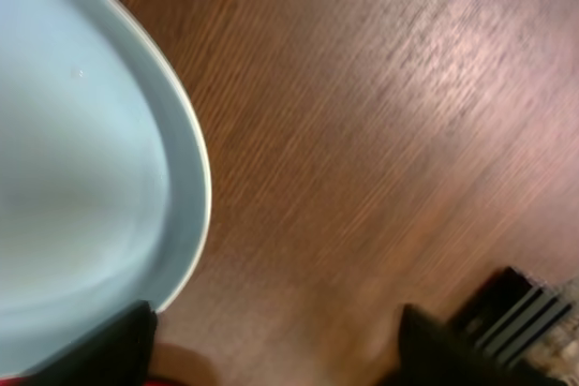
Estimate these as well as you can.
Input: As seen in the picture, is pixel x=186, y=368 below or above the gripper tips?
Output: In the picture, pixel x=186, y=368 is below the gripper tips.
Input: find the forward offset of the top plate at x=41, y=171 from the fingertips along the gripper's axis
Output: Estimated 65 millimetres.
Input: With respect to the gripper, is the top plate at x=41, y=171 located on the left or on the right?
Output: Left, that's it.
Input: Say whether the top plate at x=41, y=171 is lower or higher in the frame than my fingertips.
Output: In the frame, the top plate at x=41, y=171 appears higher than the fingertips.
